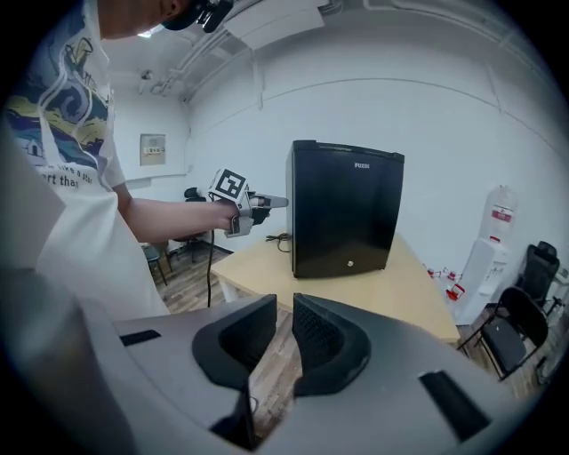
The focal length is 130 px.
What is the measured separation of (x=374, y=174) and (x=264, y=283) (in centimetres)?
55.5

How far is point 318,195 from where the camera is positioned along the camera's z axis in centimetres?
39.3

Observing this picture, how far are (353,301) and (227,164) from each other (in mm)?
1906

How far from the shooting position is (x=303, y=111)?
40.45 inches

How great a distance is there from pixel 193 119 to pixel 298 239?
279.5cm

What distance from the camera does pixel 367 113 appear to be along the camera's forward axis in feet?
2.639

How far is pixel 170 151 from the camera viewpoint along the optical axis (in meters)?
1.665

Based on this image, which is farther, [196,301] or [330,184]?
[196,301]

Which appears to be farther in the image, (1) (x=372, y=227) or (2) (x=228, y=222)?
(1) (x=372, y=227)

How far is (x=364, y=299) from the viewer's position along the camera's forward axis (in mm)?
389

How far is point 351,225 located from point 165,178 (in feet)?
8.822

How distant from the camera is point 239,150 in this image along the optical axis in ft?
4.780

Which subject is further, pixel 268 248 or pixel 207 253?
pixel 207 253

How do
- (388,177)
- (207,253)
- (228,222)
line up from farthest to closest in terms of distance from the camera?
(207,253) → (388,177) → (228,222)

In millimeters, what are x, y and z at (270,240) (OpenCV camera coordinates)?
(-96, 77, 888)

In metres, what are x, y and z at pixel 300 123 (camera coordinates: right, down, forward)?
(0.140, -0.999, 1.079)

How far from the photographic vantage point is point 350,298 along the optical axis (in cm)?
40.7

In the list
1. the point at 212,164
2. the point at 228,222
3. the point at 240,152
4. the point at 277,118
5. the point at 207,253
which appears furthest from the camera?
the point at 207,253

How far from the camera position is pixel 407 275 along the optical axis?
18.13 inches

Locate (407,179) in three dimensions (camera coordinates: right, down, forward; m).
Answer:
(0.970, -0.388, 0.818)

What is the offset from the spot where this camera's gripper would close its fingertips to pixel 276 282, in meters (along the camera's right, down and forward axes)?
(-0.025, 0.157, 0.404)

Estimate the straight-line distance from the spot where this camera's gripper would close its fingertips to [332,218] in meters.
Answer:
0.360

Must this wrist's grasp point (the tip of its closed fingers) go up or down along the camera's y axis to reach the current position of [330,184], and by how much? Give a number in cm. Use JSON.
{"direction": "up", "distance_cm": 18.7}

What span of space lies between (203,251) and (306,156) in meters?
2.557

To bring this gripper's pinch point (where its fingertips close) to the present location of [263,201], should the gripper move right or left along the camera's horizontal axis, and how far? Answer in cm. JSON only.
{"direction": "left", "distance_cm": 4.7}

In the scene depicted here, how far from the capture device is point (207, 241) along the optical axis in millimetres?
2384

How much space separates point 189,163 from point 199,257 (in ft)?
5.506
